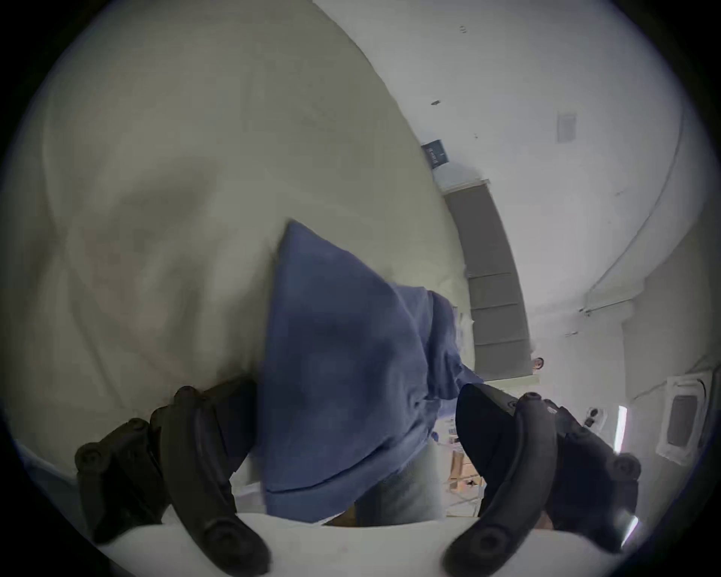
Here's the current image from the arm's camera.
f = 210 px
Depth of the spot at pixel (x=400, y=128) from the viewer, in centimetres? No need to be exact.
The depth is 55 centimetres.
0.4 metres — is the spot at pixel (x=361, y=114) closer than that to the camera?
Yes
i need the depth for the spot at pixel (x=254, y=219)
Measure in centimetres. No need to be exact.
Roughly 10 centimetres from the viewpoint.
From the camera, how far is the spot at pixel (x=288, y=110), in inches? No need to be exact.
The depth is 5 inches.
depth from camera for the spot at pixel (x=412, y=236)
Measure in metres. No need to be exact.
It's roughly 0.35 metres from the lens.
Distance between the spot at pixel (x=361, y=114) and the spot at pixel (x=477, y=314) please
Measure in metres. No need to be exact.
My estimate is 0.89 metres.
